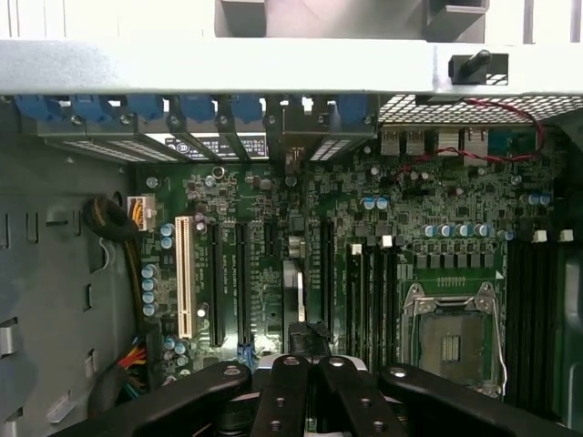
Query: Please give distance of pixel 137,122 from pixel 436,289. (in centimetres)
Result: Roughly 23.2 cm.
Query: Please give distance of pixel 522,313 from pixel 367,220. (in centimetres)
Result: Roughly 13.9 cm.
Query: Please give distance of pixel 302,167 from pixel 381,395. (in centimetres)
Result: Roughly 19.0 cm.
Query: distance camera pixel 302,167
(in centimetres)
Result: Roughly 25.9 cm.
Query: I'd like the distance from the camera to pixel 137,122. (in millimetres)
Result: Roughly 150 mm.
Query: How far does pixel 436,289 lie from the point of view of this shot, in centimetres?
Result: Roughly 27.0 cm.
